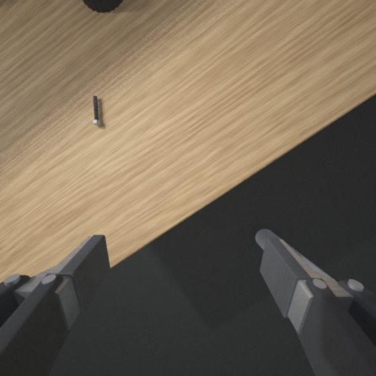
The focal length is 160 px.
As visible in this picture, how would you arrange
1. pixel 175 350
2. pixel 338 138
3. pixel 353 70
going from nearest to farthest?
pixel 353 70 → pixel 338 138 → pixel 175 350

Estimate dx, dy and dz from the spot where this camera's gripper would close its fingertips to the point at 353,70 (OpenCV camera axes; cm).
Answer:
(18.8, -17.4, 8.2)

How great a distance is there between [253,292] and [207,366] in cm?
49.1

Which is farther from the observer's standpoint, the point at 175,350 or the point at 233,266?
the point at 175,350

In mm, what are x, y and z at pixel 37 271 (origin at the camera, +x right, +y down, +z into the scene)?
(-209, 116, 228)

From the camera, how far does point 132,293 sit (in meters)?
0.885

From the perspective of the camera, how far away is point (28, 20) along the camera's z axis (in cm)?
20.2

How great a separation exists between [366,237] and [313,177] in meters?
0.390

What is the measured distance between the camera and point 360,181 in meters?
0.774

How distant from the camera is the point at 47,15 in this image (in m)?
0.200

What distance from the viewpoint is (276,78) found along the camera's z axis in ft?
0.627

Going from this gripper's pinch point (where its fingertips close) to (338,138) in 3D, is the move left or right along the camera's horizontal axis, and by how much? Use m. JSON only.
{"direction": "right", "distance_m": 0.700}

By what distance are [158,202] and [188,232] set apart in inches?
26.17

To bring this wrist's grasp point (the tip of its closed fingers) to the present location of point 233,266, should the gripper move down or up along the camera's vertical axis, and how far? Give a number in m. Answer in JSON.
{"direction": "down", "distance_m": 0.357}

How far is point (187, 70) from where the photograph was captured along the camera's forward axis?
0.643ft

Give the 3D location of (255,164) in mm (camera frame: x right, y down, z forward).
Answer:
(82, -28, 200)

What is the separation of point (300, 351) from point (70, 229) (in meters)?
1.256

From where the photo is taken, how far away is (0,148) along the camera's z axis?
21.7cm

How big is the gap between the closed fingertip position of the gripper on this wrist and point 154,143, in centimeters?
14.5

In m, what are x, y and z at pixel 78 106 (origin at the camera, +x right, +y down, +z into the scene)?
(-0.137, -0.102, 0.207)

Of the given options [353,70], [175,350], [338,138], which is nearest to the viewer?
[353,70]

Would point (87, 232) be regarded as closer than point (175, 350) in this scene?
Yes

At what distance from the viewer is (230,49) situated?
0.192 m

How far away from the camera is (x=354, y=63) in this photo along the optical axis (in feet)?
0.608

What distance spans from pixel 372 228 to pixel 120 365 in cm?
149.4

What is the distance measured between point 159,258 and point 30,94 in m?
0.815

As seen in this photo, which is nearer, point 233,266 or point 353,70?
point 353,70
